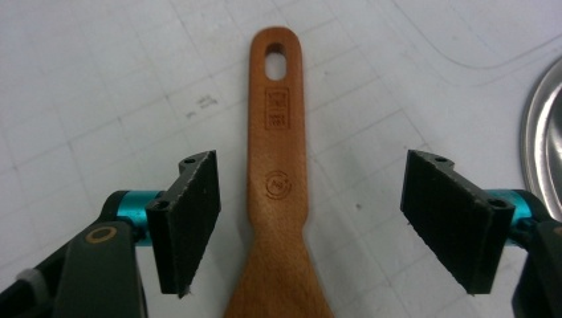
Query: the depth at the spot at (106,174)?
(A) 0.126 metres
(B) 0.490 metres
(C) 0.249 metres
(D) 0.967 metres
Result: A
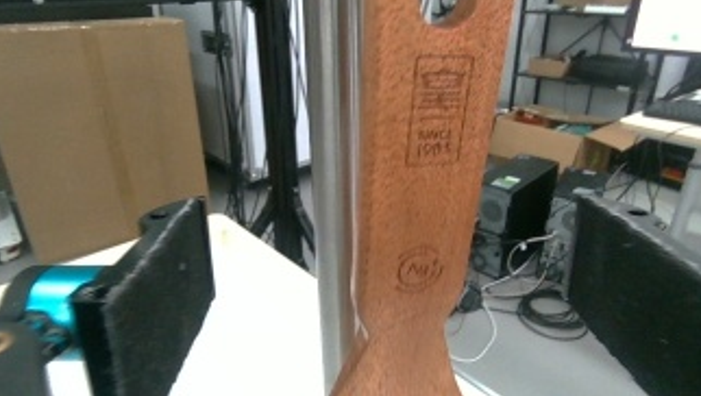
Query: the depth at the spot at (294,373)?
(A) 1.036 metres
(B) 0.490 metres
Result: B
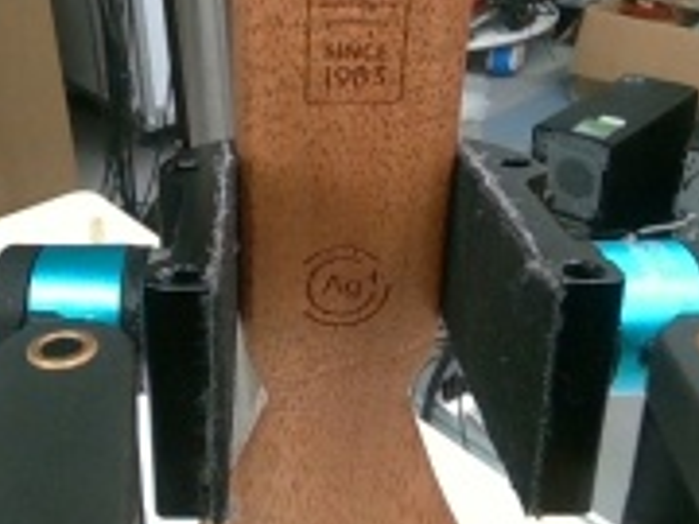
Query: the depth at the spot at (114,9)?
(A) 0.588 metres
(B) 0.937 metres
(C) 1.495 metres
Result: C
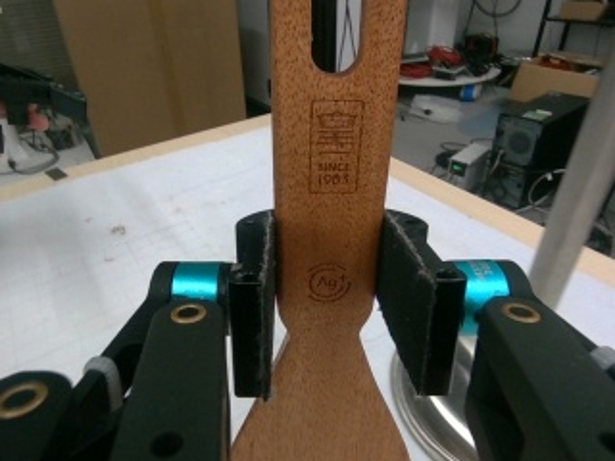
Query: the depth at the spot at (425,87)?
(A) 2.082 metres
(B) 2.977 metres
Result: B
